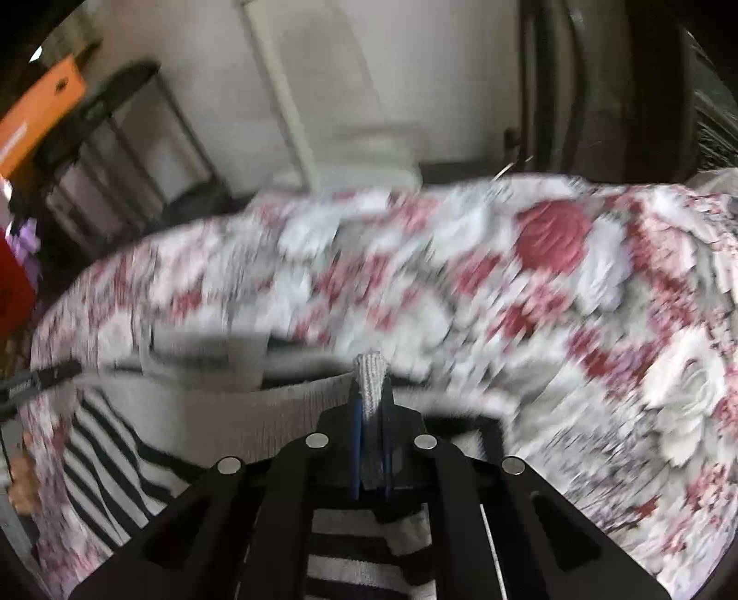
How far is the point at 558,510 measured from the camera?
0.152 ft

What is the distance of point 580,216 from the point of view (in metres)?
0.146

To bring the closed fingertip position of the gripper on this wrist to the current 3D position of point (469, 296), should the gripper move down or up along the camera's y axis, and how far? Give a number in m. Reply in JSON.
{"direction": "up", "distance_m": 0.046}

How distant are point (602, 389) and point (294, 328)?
206 millimetres

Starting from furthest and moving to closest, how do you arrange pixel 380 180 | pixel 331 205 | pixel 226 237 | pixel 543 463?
pixel 380 180 > pixel 226 237 > pixel 331 205 > pixel 543 463

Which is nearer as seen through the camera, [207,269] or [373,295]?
[373,295]

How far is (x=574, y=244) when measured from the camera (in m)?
0.145

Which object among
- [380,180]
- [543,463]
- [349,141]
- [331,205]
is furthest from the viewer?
[349,141]

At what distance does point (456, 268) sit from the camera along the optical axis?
0.167 meters

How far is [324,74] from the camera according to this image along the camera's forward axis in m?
0.429

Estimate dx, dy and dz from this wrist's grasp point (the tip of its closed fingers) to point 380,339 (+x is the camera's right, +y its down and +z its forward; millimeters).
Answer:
(5, -21, 43)

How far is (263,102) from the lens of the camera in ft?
1.594

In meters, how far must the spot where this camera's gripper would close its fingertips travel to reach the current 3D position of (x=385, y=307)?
0.062

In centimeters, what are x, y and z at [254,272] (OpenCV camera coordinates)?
(-9.6, -3.4, 22.1)

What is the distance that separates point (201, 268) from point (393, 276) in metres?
0.206

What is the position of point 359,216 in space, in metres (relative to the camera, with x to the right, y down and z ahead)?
(-0.009, -0.077, 0.218)

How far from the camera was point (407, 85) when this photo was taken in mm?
440

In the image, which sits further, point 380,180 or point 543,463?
point 380,180

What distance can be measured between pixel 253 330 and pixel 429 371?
0.400 ft

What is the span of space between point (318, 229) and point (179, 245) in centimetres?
20.9

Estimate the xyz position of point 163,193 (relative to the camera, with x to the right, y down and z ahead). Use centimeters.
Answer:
(-67.2, -38.8, 67.4)

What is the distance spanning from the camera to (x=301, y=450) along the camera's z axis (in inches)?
2.86

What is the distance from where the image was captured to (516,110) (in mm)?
428

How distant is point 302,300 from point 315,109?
540mm

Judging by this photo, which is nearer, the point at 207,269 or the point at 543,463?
the point at 543,463

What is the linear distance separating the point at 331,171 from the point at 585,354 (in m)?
0.570

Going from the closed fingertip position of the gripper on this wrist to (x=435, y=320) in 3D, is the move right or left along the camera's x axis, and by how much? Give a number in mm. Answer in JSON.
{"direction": "right", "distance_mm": 37}
